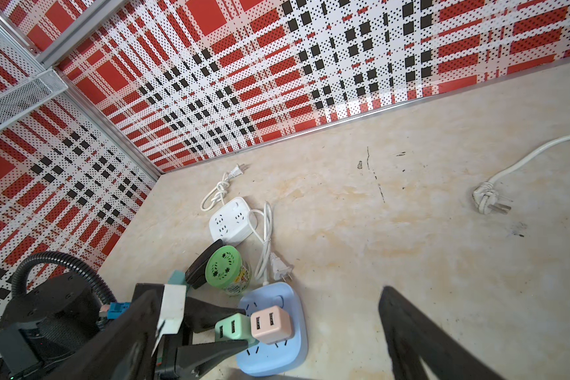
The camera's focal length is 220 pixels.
Could you tell me the width of the white square socket block at pixel (x=230, y=229)?
approximately 9.8 cm
Could you tell me the width of the green-lidded can at pixel (x=228, y=273)?
approximately 8.0 cm
Give the depth of the white square socket block at pixel (x=230, y=229) relative to the camera.
approximately 46.2 cm
Distance of the white square socket block at pixel (x=230, y=229) relative to the blue block at pixel (x=263, y=359)?
approximately 22.6 cm
I want to know how far the green-lidded can at pixel (x=228, y=273) is from the green plug at pixel (x=232, y=328).
approximately 10.5 cm
Given the green plug at pixel (x=232, y=328) and the green-lidded can at pixel (x=228, y=273), return the one farther from the camera.
the green-lidded can
